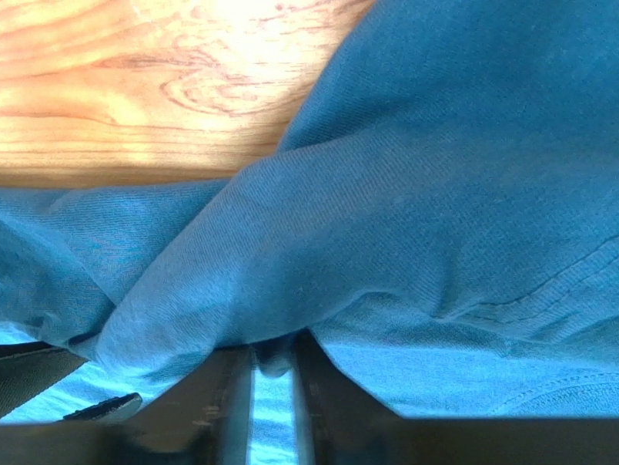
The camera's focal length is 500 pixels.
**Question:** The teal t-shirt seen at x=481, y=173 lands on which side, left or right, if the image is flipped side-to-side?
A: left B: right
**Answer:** A

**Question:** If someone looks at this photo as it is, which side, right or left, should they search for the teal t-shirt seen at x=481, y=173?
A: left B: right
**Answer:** B

